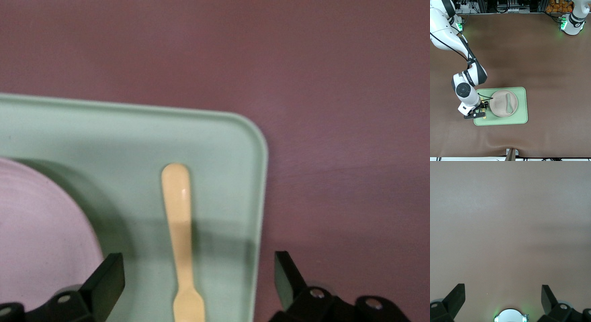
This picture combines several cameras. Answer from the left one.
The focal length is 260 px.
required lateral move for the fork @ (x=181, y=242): left
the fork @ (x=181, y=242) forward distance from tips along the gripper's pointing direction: 4.7 centimeters
